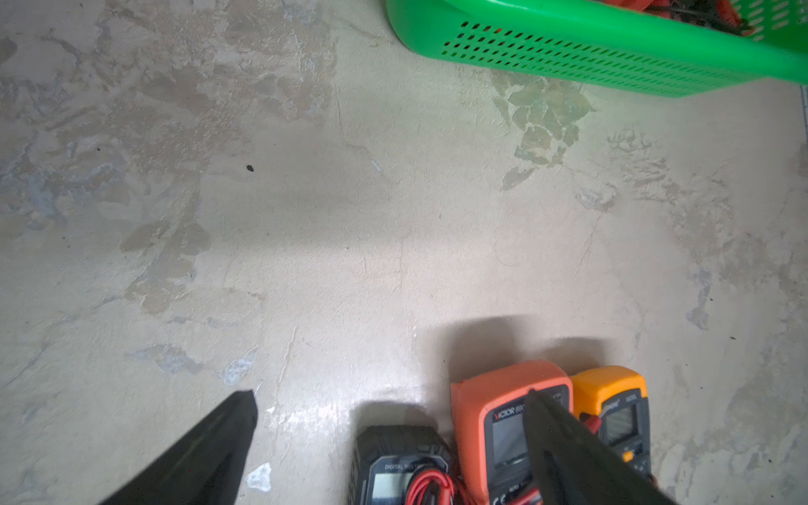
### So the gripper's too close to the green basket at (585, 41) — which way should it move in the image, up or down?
down

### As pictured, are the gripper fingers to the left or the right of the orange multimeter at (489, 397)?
left

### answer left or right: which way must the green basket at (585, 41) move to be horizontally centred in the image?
left

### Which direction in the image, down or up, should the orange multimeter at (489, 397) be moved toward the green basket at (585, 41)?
up

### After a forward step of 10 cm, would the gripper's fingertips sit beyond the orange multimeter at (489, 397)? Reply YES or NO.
YES

